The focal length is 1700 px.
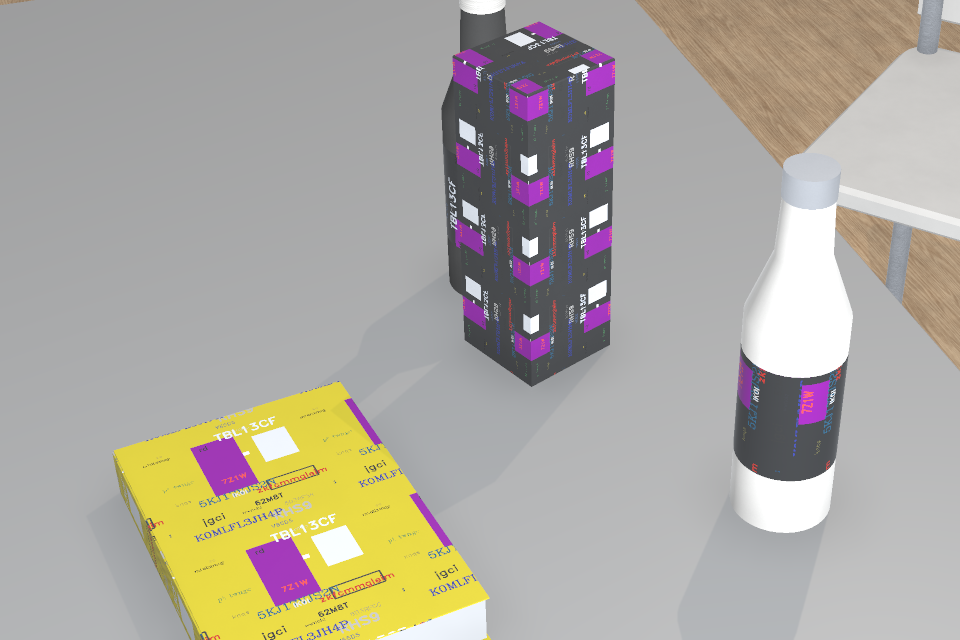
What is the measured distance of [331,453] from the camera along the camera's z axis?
101.7 centimetres

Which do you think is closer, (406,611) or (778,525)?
(406,611)

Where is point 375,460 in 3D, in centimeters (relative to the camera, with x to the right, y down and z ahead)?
(-6.2, 8.4, 101.1)

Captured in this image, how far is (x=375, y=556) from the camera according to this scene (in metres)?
0.944

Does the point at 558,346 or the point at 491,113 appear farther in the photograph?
the point at 558,346

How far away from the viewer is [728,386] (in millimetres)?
1113

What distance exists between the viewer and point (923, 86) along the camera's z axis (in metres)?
2.260

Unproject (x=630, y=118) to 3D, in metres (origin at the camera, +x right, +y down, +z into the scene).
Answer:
(0.125, -0.168, 1.411)

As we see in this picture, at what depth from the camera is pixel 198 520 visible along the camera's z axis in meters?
0.972

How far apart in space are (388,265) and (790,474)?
0.387 m

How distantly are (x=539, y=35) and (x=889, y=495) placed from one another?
35.4cm

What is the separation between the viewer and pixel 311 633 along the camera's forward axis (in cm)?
89.7

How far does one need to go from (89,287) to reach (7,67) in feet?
1.252

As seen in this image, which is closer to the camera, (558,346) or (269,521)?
(269,521)

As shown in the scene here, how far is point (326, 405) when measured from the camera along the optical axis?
1055 millimetres

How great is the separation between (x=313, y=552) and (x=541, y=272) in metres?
0.242

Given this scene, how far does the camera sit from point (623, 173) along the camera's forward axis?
133.8 cm

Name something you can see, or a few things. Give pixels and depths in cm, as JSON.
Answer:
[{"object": "box", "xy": [535, 198], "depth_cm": 103.7}]
